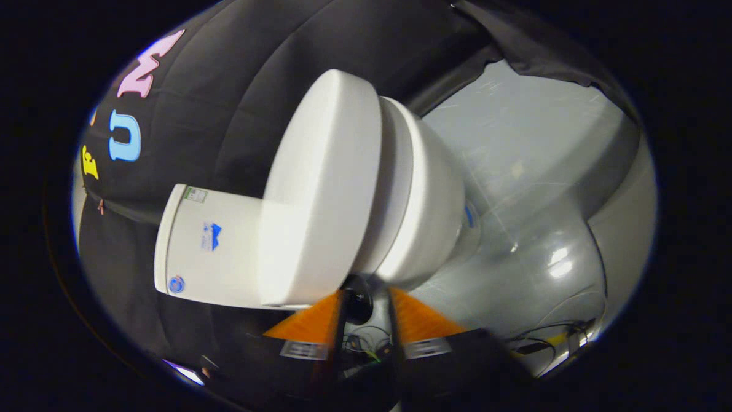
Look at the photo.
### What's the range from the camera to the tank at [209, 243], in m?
0.367 metres

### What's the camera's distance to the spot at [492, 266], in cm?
32.8 centimetres

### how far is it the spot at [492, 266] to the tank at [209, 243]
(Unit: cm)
63.0 centimetres

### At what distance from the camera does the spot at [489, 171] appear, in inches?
15.2 inches

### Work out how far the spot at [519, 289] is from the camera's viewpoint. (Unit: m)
0.265 metres

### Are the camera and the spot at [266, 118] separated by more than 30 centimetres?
yes

